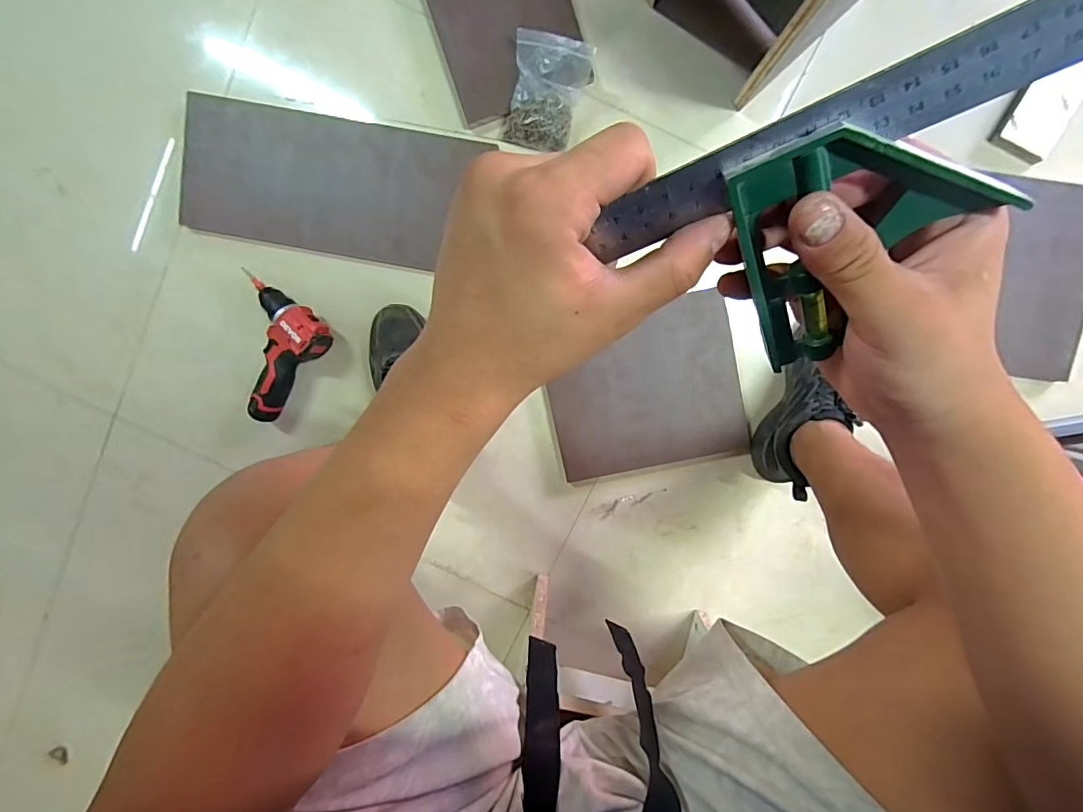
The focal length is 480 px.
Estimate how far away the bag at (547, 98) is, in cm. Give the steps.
Edge pixels: (557, 34), (542, 151)
Actual size ≈ 17.3 cm
Size in the image = sqrt((557 - 542)^2 + (151 - 34)^2) = 118 px
Depth = focal length * actual size / size in the image = 480 * 17.3 / 118 = 70.4 cm
